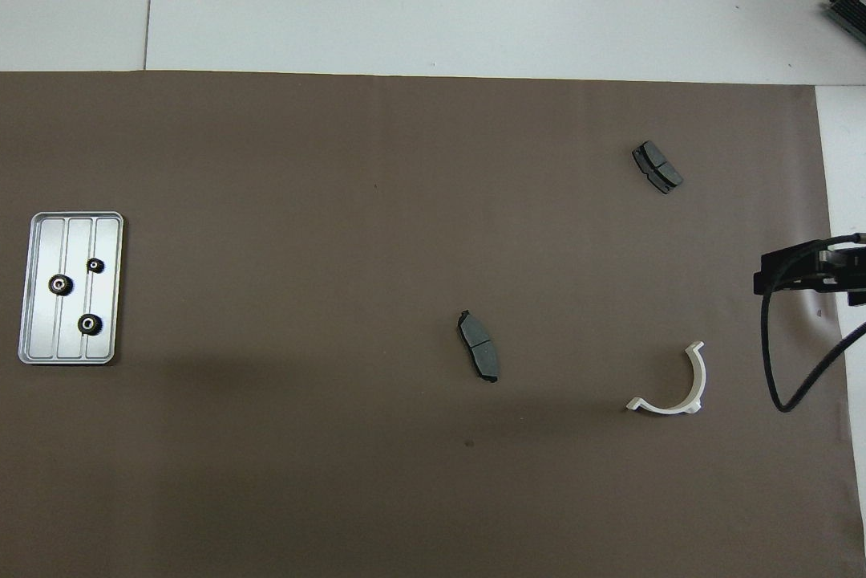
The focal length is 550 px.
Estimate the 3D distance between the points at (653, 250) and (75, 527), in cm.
99.5
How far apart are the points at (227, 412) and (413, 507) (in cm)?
32.1
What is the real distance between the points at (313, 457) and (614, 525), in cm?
46.8
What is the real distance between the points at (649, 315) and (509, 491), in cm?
36.0
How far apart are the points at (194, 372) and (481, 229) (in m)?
0.511
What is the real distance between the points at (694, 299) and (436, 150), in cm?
48.2
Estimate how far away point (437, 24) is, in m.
0.952
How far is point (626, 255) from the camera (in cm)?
89.3
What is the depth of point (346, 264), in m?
0.887
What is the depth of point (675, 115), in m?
0.928
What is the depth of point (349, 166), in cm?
90.8
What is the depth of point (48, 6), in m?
0.952
